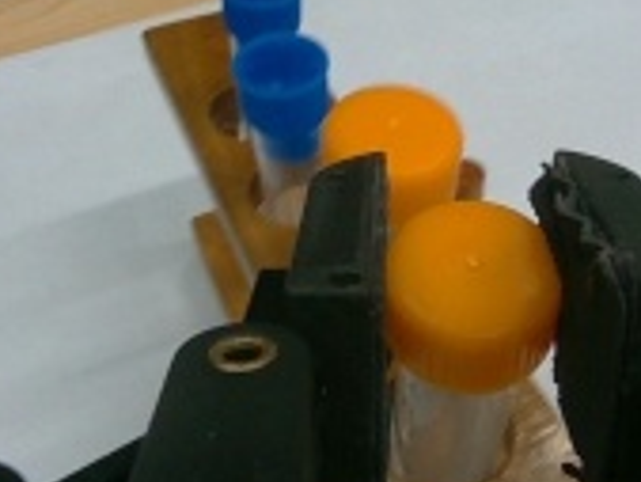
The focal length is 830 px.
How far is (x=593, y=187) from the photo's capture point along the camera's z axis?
0.09 metres

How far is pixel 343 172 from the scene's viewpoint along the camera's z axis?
10.0 cm

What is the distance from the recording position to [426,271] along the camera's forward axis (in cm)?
9.0

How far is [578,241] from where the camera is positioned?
8.5 cm

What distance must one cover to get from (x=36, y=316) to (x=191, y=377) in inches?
8.45

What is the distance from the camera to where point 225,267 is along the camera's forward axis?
0.25 meters

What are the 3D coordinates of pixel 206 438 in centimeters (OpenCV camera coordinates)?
(-0.8, 1.5, 6.3)

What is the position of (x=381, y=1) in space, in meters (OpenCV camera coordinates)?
(0.029, -0.112, 0.379)

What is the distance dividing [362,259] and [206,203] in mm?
219

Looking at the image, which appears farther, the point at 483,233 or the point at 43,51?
the point at 43,51

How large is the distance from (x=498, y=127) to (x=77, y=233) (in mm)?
158

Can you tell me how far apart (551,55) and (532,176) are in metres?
0.08

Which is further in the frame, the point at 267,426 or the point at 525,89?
the point at 525,89

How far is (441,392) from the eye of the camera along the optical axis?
3.65 inches

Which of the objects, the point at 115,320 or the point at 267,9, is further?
the point at 115,320

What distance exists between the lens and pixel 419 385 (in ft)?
0.31

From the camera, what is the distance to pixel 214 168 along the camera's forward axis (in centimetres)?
17.9
